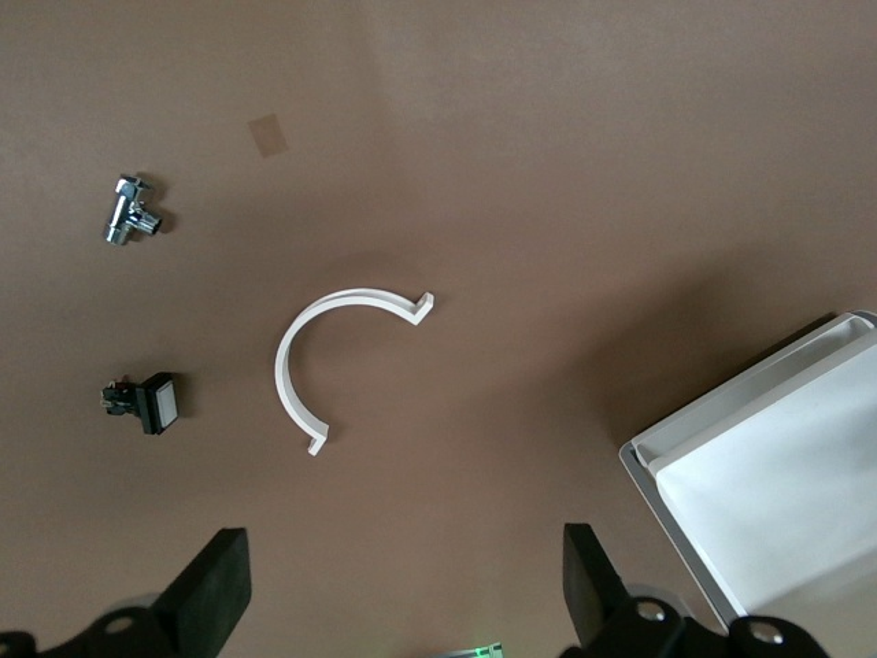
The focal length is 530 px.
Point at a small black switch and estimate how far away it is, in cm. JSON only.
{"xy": [144, 403], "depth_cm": 48.3}
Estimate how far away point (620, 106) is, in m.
0.443
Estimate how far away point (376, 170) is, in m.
0.449
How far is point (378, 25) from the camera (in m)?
0.409
